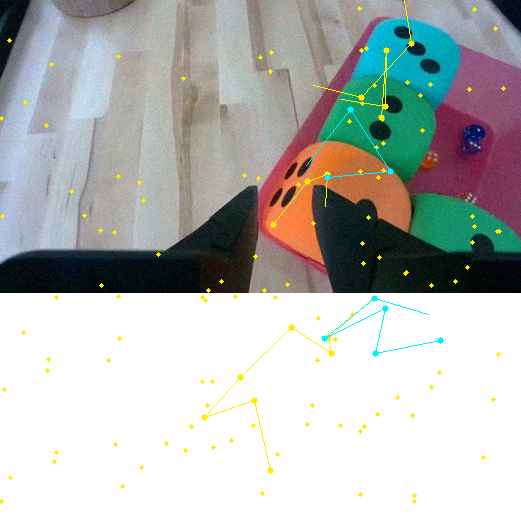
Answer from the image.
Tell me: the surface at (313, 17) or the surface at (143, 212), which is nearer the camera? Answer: surface at (143, 212)
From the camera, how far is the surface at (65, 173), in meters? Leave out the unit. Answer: 0.275
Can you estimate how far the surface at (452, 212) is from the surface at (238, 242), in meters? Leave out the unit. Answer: 0.176
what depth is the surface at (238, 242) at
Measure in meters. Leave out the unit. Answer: 0.062
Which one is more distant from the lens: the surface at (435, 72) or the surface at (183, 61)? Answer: surface at (183, 61)
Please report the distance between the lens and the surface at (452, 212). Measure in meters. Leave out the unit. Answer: 0.175
